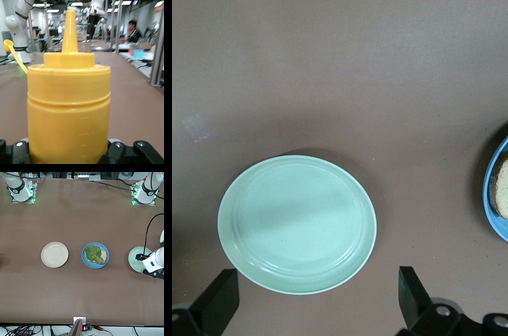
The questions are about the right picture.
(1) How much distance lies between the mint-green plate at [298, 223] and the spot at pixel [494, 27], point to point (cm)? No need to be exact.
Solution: 33 centimetres or so.
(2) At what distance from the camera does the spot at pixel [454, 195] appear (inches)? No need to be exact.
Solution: Roughly 14 inches from the viewpoint.
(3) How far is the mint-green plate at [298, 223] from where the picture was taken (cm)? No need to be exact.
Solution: 36 centimetres from the camera.
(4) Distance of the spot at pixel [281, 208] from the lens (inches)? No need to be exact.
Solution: Roughly 14 inches from the viewpoint.
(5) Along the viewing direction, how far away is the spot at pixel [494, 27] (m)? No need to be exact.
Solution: About 0.31 metres from the camera.
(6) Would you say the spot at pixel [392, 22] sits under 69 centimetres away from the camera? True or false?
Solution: True
